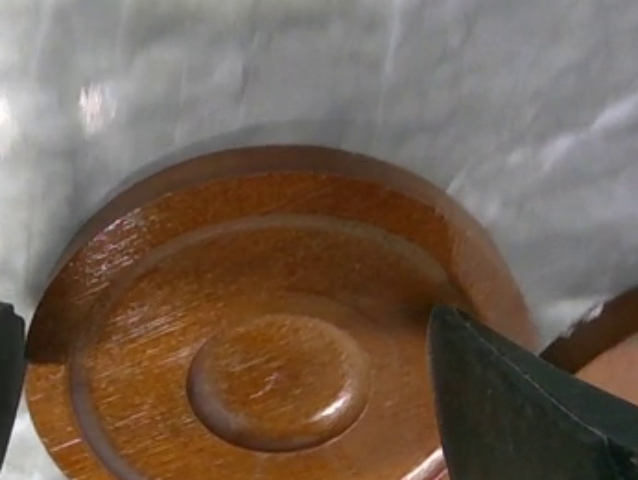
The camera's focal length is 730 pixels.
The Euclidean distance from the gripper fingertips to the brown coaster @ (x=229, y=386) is 0.017 meters.
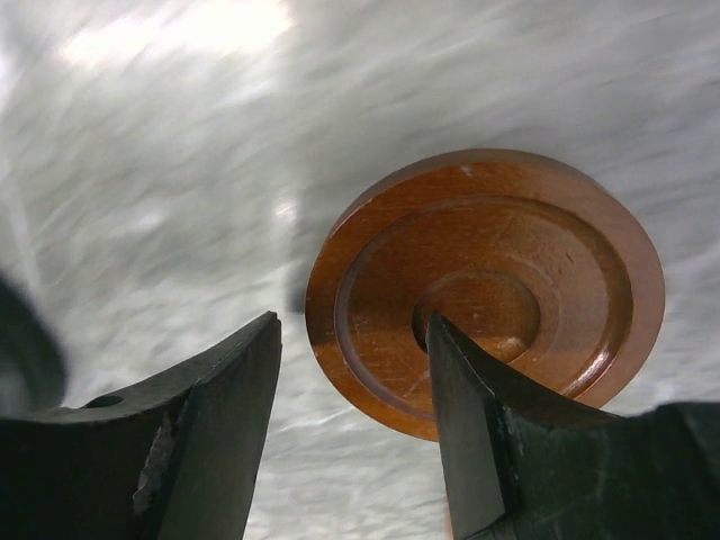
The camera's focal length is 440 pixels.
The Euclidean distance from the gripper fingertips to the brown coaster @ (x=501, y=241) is 0.055 meters.
